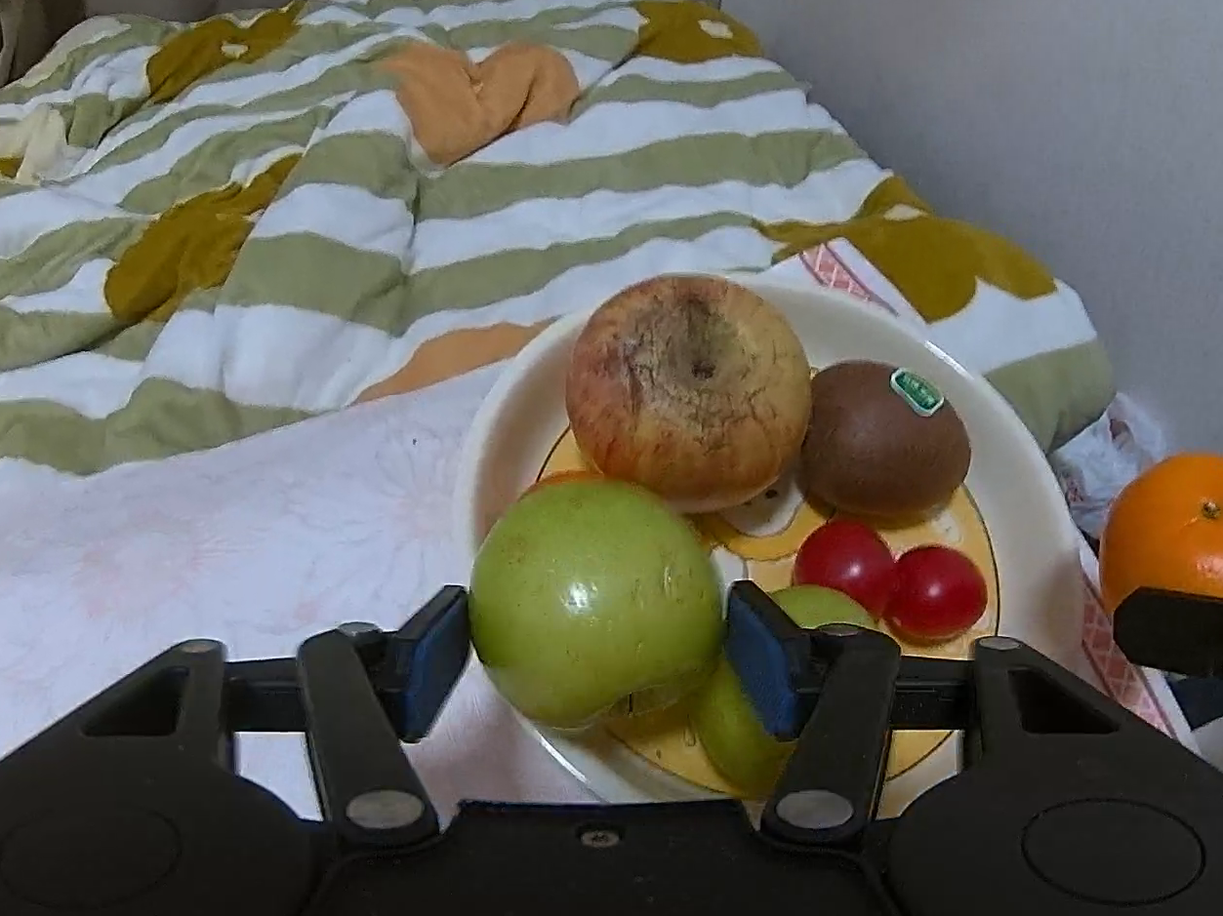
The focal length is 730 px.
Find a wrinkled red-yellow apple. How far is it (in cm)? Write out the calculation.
Pixel: (689, 395)
Endpoints: (579, 334), (801, 443)
Apparent size = √((801 − 579)² + (443 − 334)²) = 247 px
Actual size ≈ 7.1 cm
Depth = focal length × actual size / apparent size = 730 × 7.1 / 247 = 21.0 cm
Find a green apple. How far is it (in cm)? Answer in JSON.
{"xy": [596, 600], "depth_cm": 12.8}
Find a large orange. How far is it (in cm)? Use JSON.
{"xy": [1197, 532], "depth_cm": 12.9}
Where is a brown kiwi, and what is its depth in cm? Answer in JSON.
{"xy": [884, 439], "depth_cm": 21.8}
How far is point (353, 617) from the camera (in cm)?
21.1
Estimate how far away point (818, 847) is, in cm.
5.7
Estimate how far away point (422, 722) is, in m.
0.11
